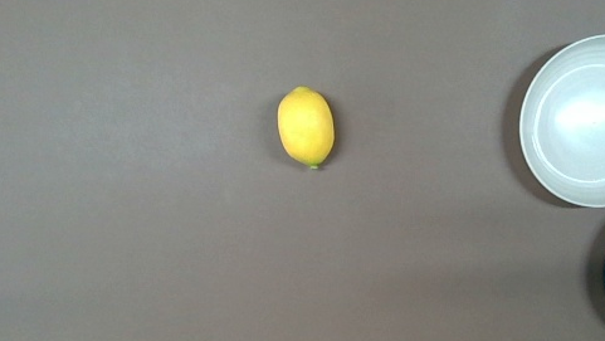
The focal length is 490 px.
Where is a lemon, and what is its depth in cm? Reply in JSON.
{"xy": [303, 112], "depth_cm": 52.8}
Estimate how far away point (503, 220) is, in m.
0.604
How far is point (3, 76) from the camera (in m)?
0.586
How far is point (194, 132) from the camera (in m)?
0.594
